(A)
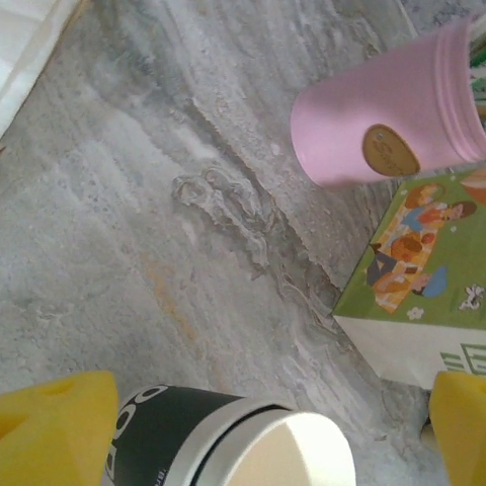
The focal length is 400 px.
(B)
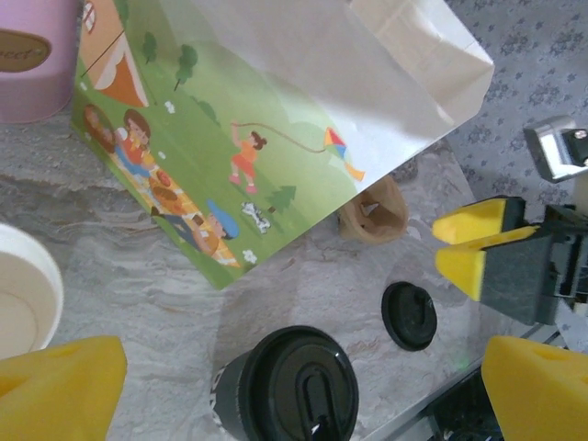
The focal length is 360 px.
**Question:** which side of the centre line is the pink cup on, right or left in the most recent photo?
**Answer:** left

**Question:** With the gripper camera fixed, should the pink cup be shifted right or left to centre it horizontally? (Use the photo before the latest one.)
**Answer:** left

